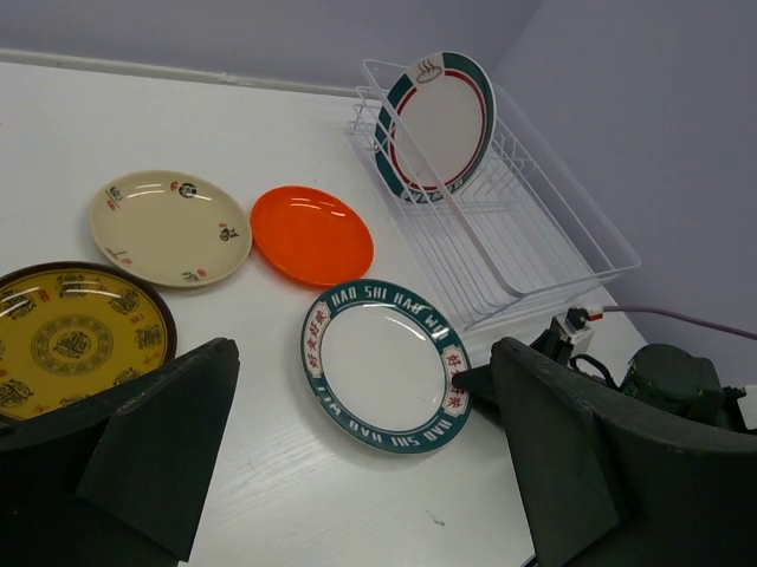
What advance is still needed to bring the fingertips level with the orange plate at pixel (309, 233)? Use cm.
32.4
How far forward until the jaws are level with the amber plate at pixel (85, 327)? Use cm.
13.5
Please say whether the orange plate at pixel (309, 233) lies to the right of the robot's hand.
no
